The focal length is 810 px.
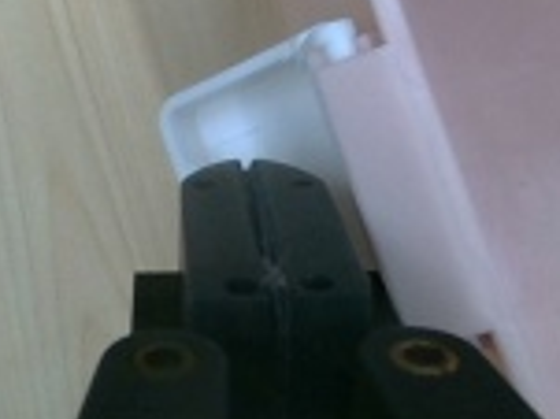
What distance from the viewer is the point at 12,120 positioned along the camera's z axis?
0.215 m

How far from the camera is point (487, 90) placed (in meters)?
0.214

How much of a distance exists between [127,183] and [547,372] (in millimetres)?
118

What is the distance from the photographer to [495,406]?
6.8 centimetres

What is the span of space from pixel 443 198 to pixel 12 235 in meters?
0.158

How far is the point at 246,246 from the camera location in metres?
0.089

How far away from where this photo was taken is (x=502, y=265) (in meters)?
0.215

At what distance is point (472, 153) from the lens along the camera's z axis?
215mm

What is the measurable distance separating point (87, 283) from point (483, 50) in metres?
0.121

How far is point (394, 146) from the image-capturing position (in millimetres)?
83

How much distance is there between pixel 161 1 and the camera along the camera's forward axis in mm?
216

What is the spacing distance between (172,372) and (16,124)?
0.162m

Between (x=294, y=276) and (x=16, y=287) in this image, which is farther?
(x=16, y=287)

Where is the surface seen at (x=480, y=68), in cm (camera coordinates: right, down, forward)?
(5.1, -3.6, 21.4)

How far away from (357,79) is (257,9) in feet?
0.460

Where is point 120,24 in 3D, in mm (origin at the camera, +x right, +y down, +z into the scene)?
(-44, -51, 216)

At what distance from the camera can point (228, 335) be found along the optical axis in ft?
0.267

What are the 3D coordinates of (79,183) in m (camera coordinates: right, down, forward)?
(-0.055, -0.007, 0.215)

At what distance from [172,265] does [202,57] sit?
5.6cm
